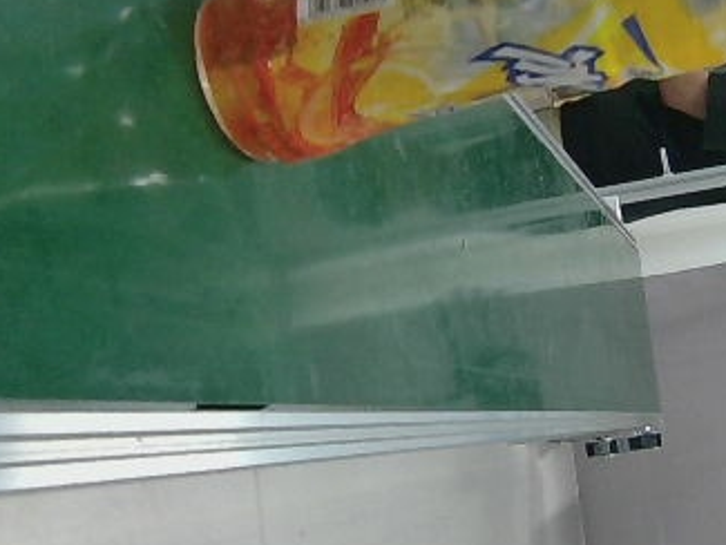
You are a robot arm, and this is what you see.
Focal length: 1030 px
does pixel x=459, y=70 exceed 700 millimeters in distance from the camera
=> No
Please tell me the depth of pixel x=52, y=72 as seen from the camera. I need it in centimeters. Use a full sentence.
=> Pixel x=52, y=72 appears at a camera distance of 28.0 centimeters.
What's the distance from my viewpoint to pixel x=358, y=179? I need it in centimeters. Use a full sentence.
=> Pixel x=358, y=179 sits 47.8 centimeters from the camera.
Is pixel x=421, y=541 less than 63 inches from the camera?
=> Yes
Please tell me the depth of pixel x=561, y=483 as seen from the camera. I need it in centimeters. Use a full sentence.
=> Pixel x=561, y=483 is at a depth of 172.4 centimeters.
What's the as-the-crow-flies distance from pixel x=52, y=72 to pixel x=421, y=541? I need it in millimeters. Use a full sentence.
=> Measured point to point, pixel x=52, y=72 and pixel x=421, y=541 are 864 millimeters apart.
